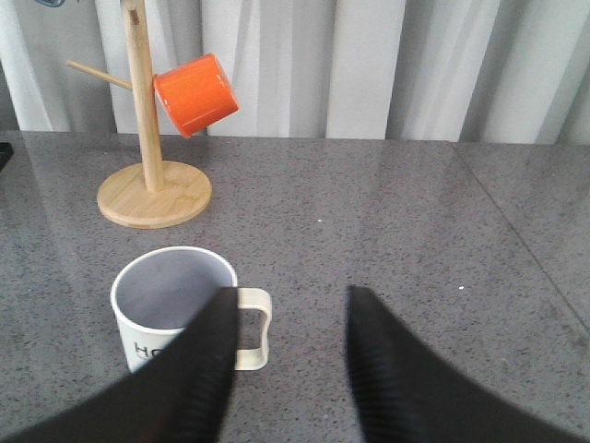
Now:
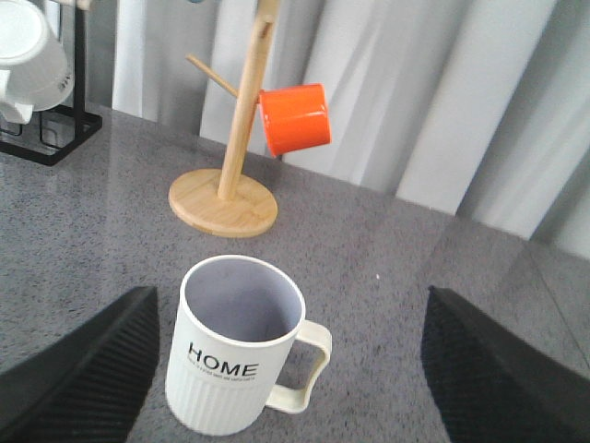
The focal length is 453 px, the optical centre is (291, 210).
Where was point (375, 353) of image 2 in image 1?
[327, 291]
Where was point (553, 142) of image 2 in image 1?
[453, 44]
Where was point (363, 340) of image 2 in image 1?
[314, 283]
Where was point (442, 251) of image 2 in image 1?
[378, 178]
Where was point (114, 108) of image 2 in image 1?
[23, 129]
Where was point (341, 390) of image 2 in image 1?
[301, 334]
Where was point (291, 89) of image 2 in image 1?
[184, 66]
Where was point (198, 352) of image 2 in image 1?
[144, 348]
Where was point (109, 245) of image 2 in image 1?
[48, 269]
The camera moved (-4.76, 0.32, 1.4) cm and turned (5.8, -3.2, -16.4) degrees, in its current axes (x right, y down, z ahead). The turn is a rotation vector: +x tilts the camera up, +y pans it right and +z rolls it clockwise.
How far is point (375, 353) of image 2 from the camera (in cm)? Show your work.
Same point in image 1: (327, 291)
Lens distortion: small
Without the rotation = (327, 291) rotated by (-5.8, 3.2, 16.4) degrees = (322, 350)
Shift in x = 322 - 375 = -53 px
Pixels from centre = 322 - 291 = 31 px
Depth = (focal length * move right - pixels from centre * move ahead) / shift = (453 * (-4.76) - 31 * 1.4) / (-53) = (-2156.28 - 43.4) / (-53) = -2199.68 / (-53) = 41.5 cm
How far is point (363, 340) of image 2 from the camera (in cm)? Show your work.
Same point in image 1: (314, 283)
Lens distortion: small
Without the rotation = (314, 283) rotated by (-5.8, 3.2, 16.4) degrees = (311, 338)
Shift in x = 311 - 363 = -52 px
Pixels from centre = 311 - 291 = 20 px
Depth = (focal length * move right - pixels from centre * move ahead) / shift = (453 * (-4.76) - 20 * 1.4) / (-52) = (-2156.28 - 28) / (-52) = -2184.28 / (-52) = 42.0 cm
